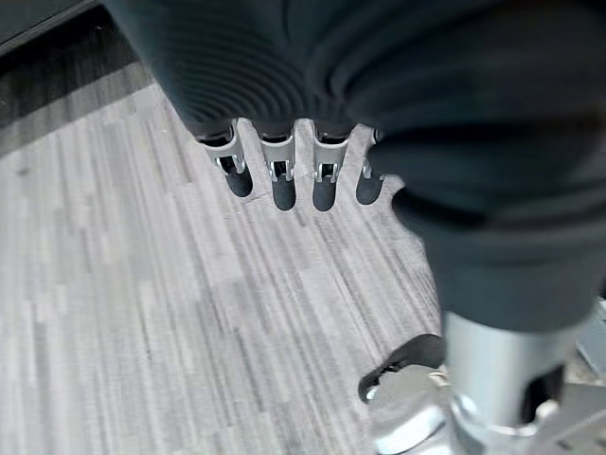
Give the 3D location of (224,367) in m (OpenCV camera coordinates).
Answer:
(-0.168, 0.242, 0.583)

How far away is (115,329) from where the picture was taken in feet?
2.101

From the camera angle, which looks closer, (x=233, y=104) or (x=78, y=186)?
(x=233, y=104)

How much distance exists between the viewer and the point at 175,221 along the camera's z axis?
0.692 m

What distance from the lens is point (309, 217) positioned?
64.8 cm

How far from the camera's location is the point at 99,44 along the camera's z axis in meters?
0.910

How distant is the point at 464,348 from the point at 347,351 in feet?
1.705

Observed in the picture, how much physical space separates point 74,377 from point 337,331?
0.565 meters

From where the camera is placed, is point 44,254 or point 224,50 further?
point 44,254

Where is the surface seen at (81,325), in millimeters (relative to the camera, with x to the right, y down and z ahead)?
(-505, 179, 654)

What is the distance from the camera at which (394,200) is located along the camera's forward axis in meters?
0.067

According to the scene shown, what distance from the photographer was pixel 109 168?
2.507ft

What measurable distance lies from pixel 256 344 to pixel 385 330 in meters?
0.254

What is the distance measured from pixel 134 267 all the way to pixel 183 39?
28.72 inches

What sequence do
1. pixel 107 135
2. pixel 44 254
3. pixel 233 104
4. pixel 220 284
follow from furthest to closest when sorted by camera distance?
pixel 107 135 > pixel 44 254 > pixel 220 284 > pixel 233 104

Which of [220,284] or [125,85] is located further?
[125,85]

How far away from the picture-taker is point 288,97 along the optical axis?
0.075m

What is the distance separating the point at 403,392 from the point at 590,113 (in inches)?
12.86

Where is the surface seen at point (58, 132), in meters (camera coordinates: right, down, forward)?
(-0.707, -0.315, 0.827)

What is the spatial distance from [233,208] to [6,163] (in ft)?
2.315

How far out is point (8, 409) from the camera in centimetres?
62.2

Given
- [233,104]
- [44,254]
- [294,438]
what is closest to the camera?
[233,104]

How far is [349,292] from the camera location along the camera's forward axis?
0.586m
